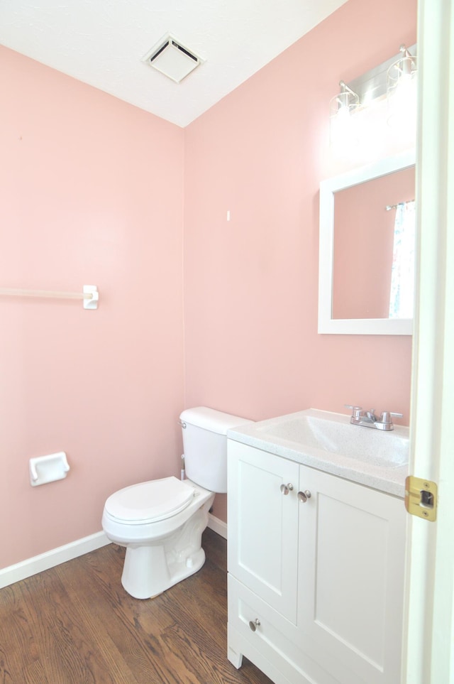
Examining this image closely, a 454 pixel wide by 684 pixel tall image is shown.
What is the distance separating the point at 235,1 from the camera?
4.44 ft

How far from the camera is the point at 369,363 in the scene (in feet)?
4.31

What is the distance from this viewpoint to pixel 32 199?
168 centimetres

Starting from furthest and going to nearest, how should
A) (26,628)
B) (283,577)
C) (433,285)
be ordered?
(26,628)
(283,577)
(433,285)

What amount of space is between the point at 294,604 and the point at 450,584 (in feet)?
2.43

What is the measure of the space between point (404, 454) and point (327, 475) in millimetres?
347

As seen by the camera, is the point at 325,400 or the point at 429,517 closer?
the point at 429,517

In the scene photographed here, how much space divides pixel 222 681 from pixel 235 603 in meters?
0.24

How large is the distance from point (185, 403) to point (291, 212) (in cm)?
137

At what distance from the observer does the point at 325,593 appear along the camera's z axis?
0.94 m

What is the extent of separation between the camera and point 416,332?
19.3 inches

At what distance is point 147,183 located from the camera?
208 cm

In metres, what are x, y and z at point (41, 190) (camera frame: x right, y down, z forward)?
(-0.93, -0.76, 1.70)

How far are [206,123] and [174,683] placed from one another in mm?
2644

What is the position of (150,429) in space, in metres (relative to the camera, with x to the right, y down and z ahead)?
(-0.48, 0.55, 2.13)

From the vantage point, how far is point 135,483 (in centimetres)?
207

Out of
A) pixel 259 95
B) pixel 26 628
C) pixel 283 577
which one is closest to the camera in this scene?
pixel 283 577

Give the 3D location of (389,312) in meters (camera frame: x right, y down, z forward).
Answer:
(0.60, -0.11, 1.25)

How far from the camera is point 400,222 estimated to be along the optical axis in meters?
1.24

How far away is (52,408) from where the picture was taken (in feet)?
5.80

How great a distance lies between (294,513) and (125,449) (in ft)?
4.24

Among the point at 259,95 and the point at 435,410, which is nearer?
the point at 435,410

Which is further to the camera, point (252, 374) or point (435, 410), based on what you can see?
point (252, 374)
